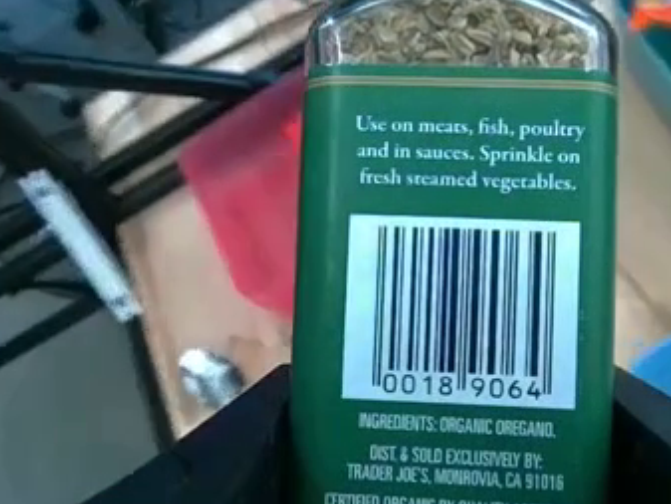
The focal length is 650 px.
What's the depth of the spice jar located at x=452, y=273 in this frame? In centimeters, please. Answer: About 7.9 cm
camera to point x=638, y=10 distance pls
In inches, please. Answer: About 18.4 in
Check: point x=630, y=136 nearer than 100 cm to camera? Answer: Yes
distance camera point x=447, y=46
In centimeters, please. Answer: About 8.4 cm
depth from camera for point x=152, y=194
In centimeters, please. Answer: About 67.0 cm
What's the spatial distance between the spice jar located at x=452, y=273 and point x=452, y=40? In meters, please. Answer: About 0.030 m
